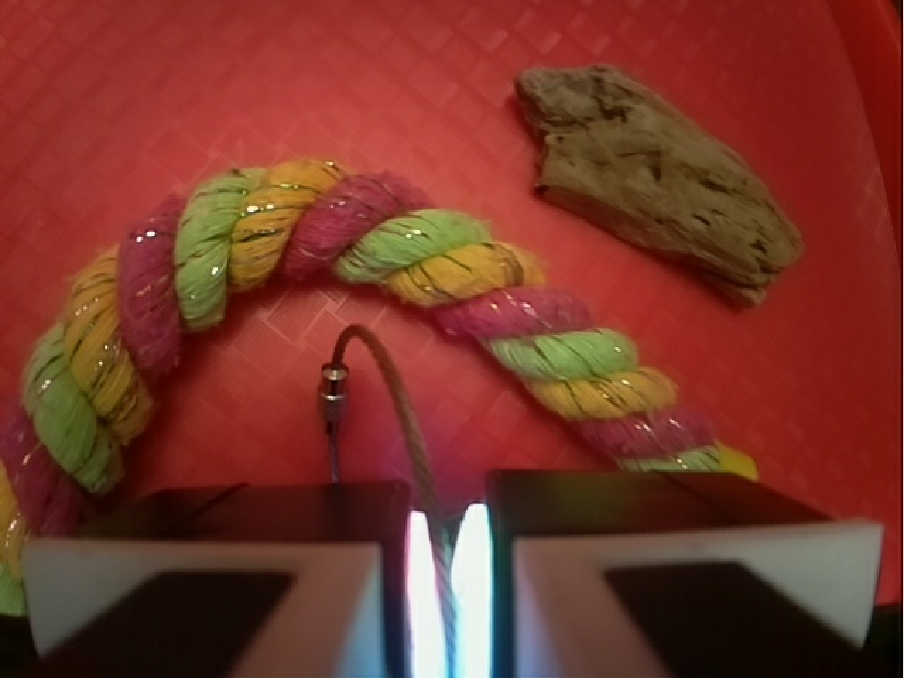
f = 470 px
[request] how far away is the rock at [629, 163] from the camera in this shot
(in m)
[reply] 0.081
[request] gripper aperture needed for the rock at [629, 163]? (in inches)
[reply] 0.9
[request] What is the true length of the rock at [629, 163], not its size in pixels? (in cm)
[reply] 6.1
